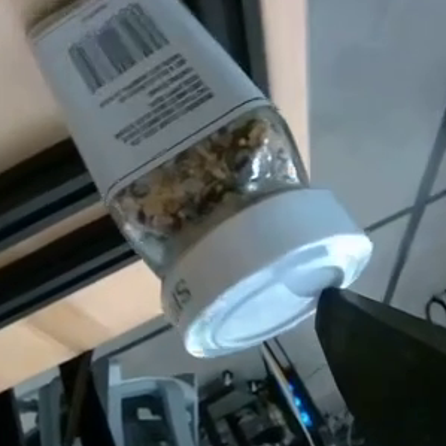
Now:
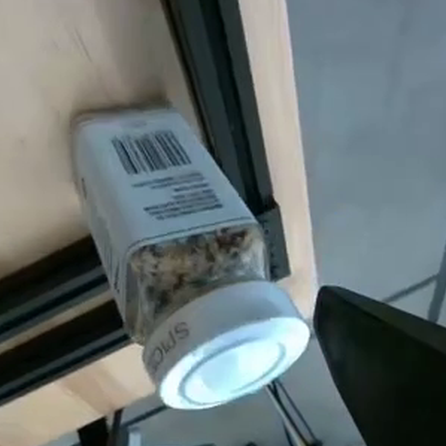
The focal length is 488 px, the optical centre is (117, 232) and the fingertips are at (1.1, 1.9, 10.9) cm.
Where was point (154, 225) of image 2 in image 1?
[130, 156]
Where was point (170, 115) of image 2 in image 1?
out of view
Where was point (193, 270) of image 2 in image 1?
[189, 202]
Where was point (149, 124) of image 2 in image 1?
[111, 3]
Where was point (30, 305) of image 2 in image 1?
out of view
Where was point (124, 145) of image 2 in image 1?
[84, 51]
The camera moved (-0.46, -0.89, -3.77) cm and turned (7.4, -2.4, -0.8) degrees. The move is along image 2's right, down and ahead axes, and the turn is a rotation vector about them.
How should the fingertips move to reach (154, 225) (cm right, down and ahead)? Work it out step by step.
Match in image 1: (130, 156)
Lens distortion: small
Corrected for the turn = (130, 156) rotated by (-7.4, 2.4, 0.8) degrees = (151, 220)
Parallax in y = 220 - 225 = -5 px, too small to triangulate
Estimated depth ≈ 14.9 cm
Right of the camera = (x - centre x) * depth / focal length = (154 - 117) * 14.9 / 488 = 1.1 cm
Down from the camera = (y - centre y) * depth / focal length = (225 - 232) * 14.9 / 488 = -0.2 cm
Offset = (right, down, depth) - fingertips = (1.1, -0.2, 14.9) - (1.1, 1.9, 10.9) = (0.0, -2.1, 4.0) cm
Would closing now pinch that exact spot? no
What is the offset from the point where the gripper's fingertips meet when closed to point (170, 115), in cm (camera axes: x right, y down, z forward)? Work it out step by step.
Match in image 1: out of view, so can't triangulate
Estimated depth ≈ 18.5 cm
Right of the camera = (x - centre x) * depth / focal length = (170 - 117) * 18.5 / 488 = 2.0 cm
Down from the camera = (y - centre y) * depth / focal length = (115 - 232) * 18.5 / 488 = -4.4 cm
Offset = (right, down, depth) - fingertips = (2.0, -4.4, 18.5) - (1.1, 1.9, 10.9) = (0.9, -6.3, 7.6) cm
Would closing now pinch that exact spot? no
